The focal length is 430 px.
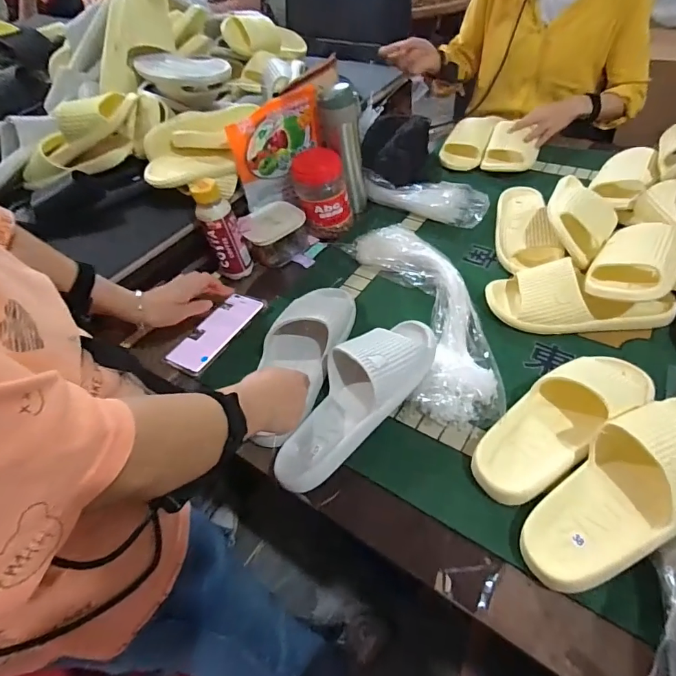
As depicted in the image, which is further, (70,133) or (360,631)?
(360,631)

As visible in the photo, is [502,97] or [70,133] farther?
[502,97]

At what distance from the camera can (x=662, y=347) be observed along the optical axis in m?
0.523

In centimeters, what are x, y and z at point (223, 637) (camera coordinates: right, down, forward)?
(-13.0, 35.2, 52.9)

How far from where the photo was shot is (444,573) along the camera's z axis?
42.2 cm

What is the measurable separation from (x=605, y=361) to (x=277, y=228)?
557mm

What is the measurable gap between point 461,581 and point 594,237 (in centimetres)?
50.7

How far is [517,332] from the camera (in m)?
0.597

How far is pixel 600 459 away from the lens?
416 millimetres

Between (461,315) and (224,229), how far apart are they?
15.48 inches

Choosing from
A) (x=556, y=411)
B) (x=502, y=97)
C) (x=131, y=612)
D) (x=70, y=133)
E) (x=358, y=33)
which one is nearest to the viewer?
(x=131, y=612)

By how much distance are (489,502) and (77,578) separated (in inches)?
14.80

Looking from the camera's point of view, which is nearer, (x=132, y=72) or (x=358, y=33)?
(x=132, y=72)

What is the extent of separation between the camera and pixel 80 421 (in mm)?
256

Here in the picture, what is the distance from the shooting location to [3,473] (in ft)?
0.739

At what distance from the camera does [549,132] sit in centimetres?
85.4

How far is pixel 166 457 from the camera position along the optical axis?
33.9 centimetres

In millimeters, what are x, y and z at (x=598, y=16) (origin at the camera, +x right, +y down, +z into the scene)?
(538, -663, 821)

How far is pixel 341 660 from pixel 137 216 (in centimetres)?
92.4

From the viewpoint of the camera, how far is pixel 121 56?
0.840 m

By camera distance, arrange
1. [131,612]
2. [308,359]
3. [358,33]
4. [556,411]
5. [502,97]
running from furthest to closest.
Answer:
[358,33] → [502,97] → [308,359] → [556,411] → [131,612]

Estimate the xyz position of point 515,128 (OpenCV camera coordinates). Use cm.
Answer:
(36.9, -43.1, 84.3)

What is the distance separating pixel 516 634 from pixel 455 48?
3.918 ft
